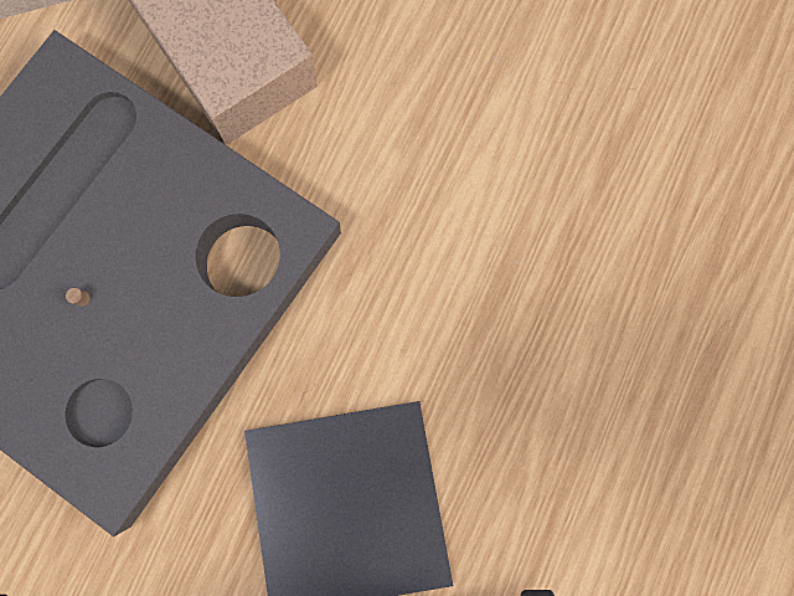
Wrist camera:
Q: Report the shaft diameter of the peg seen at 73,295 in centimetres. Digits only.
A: 0.7
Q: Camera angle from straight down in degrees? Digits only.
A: 9
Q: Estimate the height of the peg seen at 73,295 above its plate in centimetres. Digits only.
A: 0.9
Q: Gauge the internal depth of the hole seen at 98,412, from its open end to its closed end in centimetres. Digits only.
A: 0.7
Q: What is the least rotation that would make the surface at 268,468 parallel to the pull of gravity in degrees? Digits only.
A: 90
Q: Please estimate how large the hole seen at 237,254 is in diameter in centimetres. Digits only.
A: 3.8
